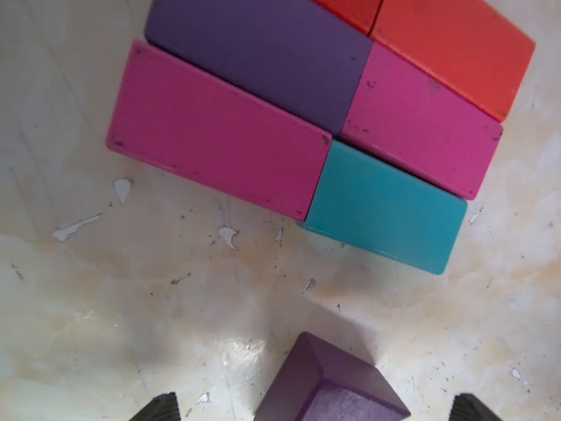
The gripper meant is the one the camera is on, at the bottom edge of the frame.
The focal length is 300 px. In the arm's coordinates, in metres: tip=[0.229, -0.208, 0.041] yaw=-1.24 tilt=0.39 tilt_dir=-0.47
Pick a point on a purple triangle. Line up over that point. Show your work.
Purple triangle: pixel (329, 401)
Going straight down, the gripper lands at: (307, 403)
Error right in the picture ≈ 0.008 m
Error up in the picture ≈ 0.001 m
Picture right, in the arm's axes = (cos(yaw), sin(yaw)) = (cos(-1.24), sin(-1.24)) = (0.325, -0.946)
Picture up, in the arm's axes = (-sin(yaw), cos(yaw)) = (0.946, 0.325)
Move = error right × picture right + error up × picture up = 0.008 × (0.325, -0.946) + 0.001 × (0.946, 0.325) = (0.004, -0.007) m
New position = tip + move = (0.229, -0.208) + (0.004, -0.007) = (0.233, -0.215) m
Length of the move = √(0.004² + (-0.007)²) = 0.008 m
Lined up already (within 0.02 m)? 0.008 < 0.02, so yes
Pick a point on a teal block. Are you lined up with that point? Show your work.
Teal block: pixel (377, 209)
Going straight down, the gripper lands at: (307, 403)
Error right in the picture ≈ 0.030 m
Error up in the picture ≈ 0.059 m
Picture right, in the arm's axes = (cos(yaw), sin(yaw)) = (cos(-1.24), sin(-1.24)) = (0.325, -0.946)
Picture up, in the arm's axes = (-sin(yaw), cos(yaw)) = (0.946, 0.325)
Move = error right × picture right + error up × picture up = 0.030 × (0.325, -0.946) + 0.059 × (0.946, 0.325) = (0.066, -0.009) m
New position = tip + move = (0.229, -0.208) + (0.066, -0.009) = (0.295, -0.217) m
Length of the move = √(0.066² + (-0.009)²) = 0.067 m
Lined up (within 0.02 m)? 0.067 ≥ 0.02, so no
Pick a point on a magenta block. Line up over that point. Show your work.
Magenta block: pixel (189, 125)
Going straight down, the gripper lands at: (307, 403)
Error right in the picture ≈ -0.031 m
Error up in the picture ≈ 0.083 m
Picture right, in the arm's axes = (cos(yaw), sin(yaw)) = (cos(-1.24), sin(-1.24)) = (0.325, -0.946)
Picture up, in the arm's axes = (-sin(yaw), cos(yaw)) = (0.946, 0.325)
Move = error right × picture right + error up × picture up = -0.031 × (0.325, -0.946) + 0.083 × (0.946, 0.325) = (0.068, 0.056) m
New position = tip + move = (0.229, -0.208) + (0.068, 0.056) = (0.297, -0.152) m
Length of the move = √(0.068² + 0.056²) = 0.088 m
Lined up already (within 0.02 m)? 0.088 ≥ 0.02, so no
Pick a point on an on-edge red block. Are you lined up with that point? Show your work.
On-edge red block: pixel (439, 27)
Going straight down, the gripper lands at: (307, 403)
Error right in the picture ≈ 0.049 m
Error up in the picture ≈ 0.114 m
Picture right, in the arm's axes = (cos(yaw), sin(yaw)) = (cos(-1.24), sin(-1.24)) = (0.325, -0.946)
Picture up, in the arm's axes = (-sin(yaw), cos(yaw)) = (0.946, 0.325)
Move = error right × picture right + error up × picture up = 0.049 × (0.325, -0.946) + 0.114 × (0.946, 0.325) = (0.124, -0.009) m
New position = tip + move = (0.229, -0.208) + (0.124, -0.009) = (0.353, -0.217) m
Length of the move = √(0.124² + (-0.009)²) = 0.124 m
Lined up (within 0.02 m)? 0.124 ≥ 0.02, so no
